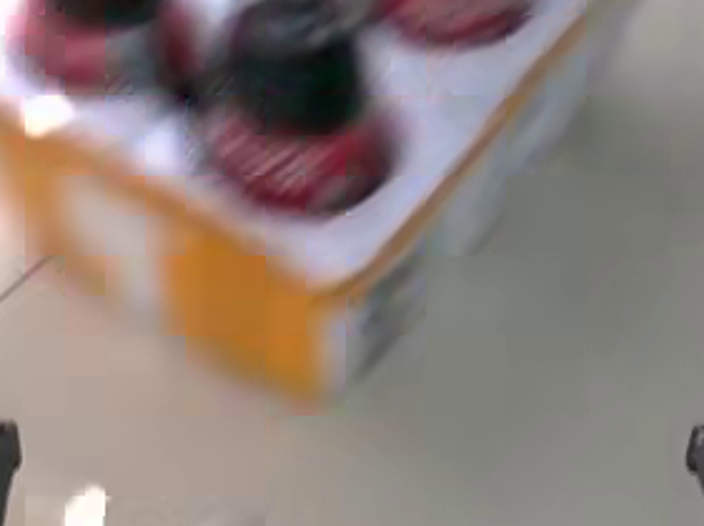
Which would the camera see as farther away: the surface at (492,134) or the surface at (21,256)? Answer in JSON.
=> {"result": "surface at (21,256)"}
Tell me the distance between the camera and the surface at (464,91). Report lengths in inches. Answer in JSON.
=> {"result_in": 12.8}
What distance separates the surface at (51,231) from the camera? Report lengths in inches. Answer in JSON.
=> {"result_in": 13.9}
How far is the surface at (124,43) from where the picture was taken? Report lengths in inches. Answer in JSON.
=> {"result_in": 12.2}
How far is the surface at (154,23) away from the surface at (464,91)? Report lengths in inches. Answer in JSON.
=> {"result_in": 3.9}
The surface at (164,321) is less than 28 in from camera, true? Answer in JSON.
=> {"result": true}
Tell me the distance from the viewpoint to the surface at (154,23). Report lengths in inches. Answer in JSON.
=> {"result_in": 12.3}
